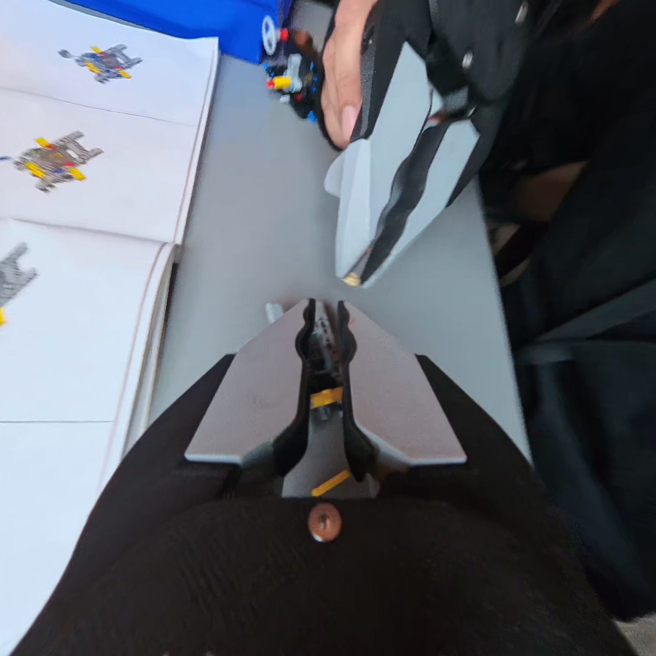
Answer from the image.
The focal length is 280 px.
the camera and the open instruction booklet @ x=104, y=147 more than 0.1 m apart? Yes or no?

yes

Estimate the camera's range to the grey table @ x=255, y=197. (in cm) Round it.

24 cm

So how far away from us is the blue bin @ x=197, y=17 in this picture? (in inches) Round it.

11 in

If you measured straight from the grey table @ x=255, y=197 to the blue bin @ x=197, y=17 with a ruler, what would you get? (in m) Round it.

0.21 m

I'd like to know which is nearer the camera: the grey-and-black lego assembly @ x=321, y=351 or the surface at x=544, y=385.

the grey-and-black lego assembly @ x=321, y=351

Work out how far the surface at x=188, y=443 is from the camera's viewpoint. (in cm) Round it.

7 cm

